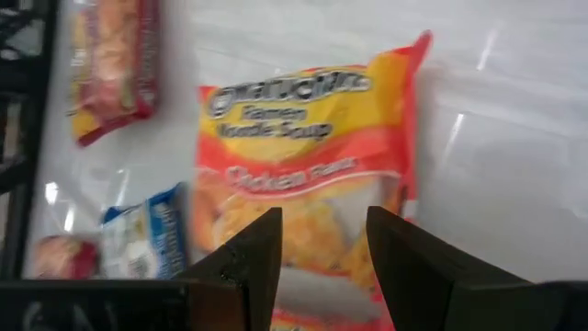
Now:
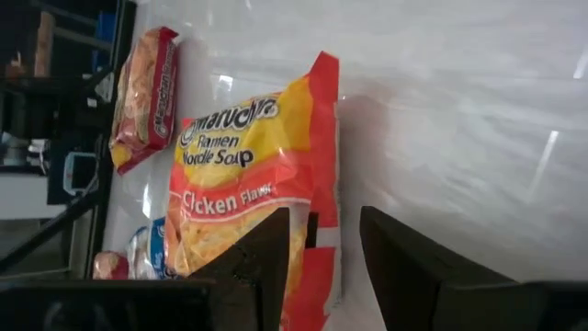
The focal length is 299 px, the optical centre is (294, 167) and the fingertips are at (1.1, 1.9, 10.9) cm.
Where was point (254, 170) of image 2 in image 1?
[331, 144]
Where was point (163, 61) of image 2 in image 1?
[146, 13]
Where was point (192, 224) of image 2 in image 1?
[245, 201]
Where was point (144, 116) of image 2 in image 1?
[128, 78]
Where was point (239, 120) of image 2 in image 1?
[299, 92]
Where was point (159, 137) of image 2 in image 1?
[145, 104]
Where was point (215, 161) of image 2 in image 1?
[277, 134]
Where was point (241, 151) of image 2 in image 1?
[316, 124]
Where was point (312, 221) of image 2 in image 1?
[403, 193]
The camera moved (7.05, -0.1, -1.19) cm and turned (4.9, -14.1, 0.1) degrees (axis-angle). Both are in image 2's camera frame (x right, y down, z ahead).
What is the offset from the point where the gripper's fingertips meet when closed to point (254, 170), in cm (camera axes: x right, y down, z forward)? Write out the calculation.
In image 1: (331, 144)
Lens distortion: small
With the camera's turn undone = (331, 144) rotated by (-4.9, 14.1, -0.1) degrees = (409, 169)
Shift in x = 409 − 254 = 155 px
Pixels from centre = 409 − 294 = 115 px
Depth = (focal length × move right − pixels from centre × move ahead) ÷ shift = (299 × 7.05 − 115 × (-1.19)) ÷ 155 = (2107.95 − (-136.85)) ÷ 155 = 2244.8 ÷ 155 = 14.5 cm
Right of the camera = (x − centre x) × depth ÷ focal length = (254 − 294) × 14.5 ÷ 299 = -1.9 cm
Down from the camera = (y − centre y) × depth ÷ focal length = (170 − 167) × 14.5 ÷ 299 = 0.1 cm
From the fingertips = (right, down, depth) − fingertips = (-1.9, 0.1, 14.5) − (1.1, 1.9, 10.9) = (-3.0, -1.8, 3.6) cm
Is that point where the fingertips would close? no
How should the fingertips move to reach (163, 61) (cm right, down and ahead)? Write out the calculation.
In image 1: (146, 13)
Lens distortion: small
With the camera's turn undone = (146, 13) rotated by (-4.9, 14.1, -0.1) degrees = (233, 55)
Shift in x = 233 − 163 = 70 px
Pixels from centre = 233 − 294 = -61 px
Depth = (focal length × move right − pixels from centre × move ahead) ÷ shift = (299 × 7.05 − (-61) × (-1.19)) ÷ 70 = (2107.95 − 72.59) ÷ 70 = 2035.36 ÷ 70 = 29.1 cm
Right of the camera ≈ -12.9 cm
Down from the camera ≈ -10.5 cm
From the fingertips = (right, down, depth) − fingertips = (-12.9, -10.5, 29.1) − (1.1, 1.9, 10.9) = (-14.0, -12.4, 18.2) cm
Is that point where the fingertips would close? no
